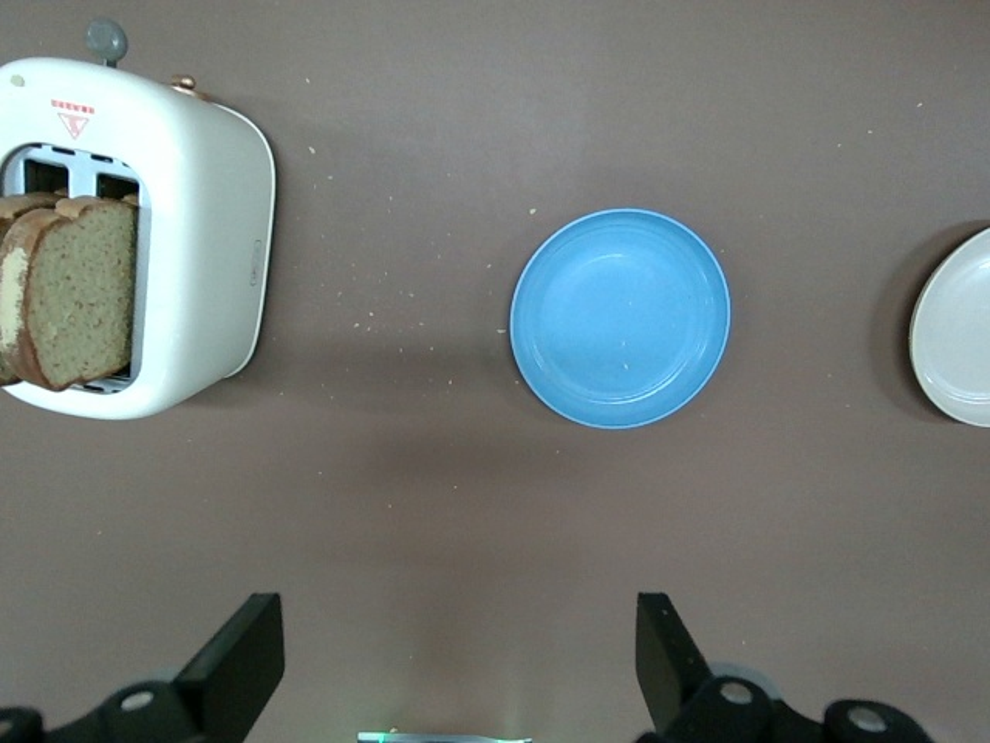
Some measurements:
Starting from the middle of the photo, should the arm slide left or right to touch the white toaster?
left
Would the test x < width / 2 evaluate to true for the white toaster?
yes
